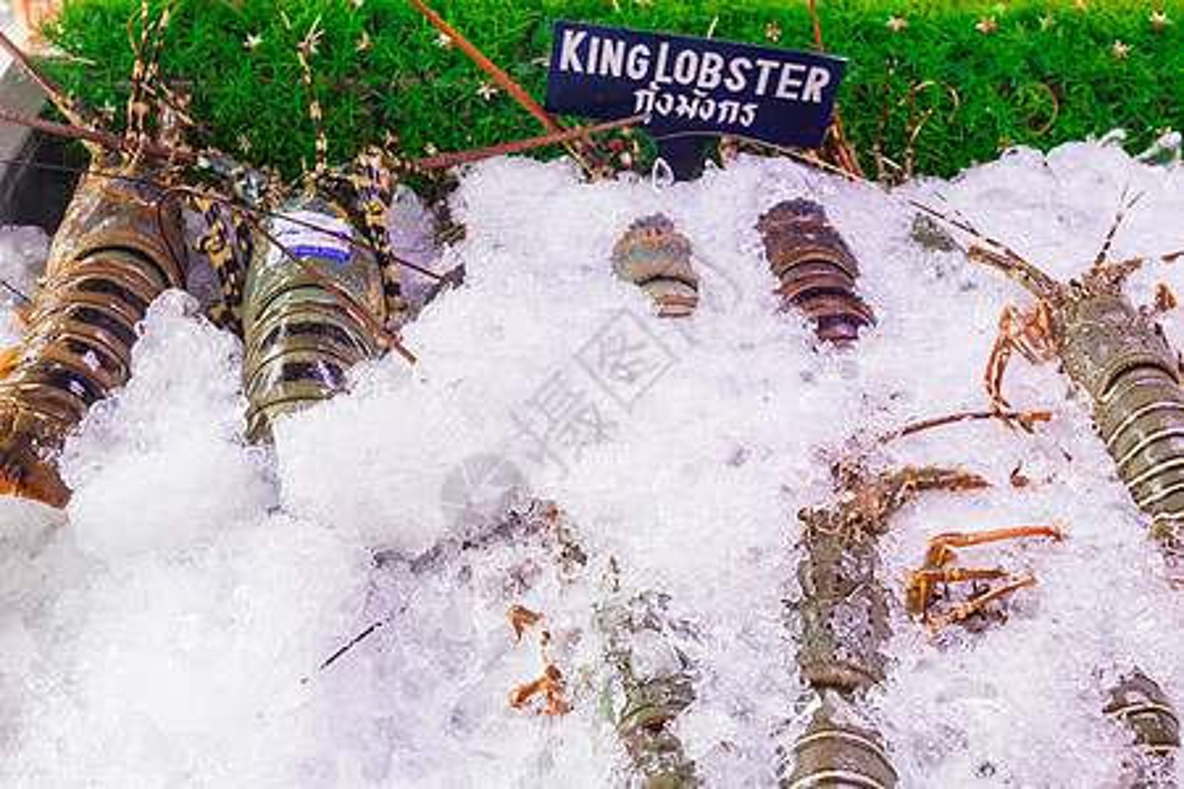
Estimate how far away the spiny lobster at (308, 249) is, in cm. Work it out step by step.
Edge pixels: (209, 150), (264, 444)
Physical span ≈ 22.3 cm
Apparent span = √((264 - 209)² + (444 - 150)²) = 299 px
Focal length ≈ 990 px
Depth = focal length × physical span / apparent span = 990 × 22.3 / 299 = 73.8 cm
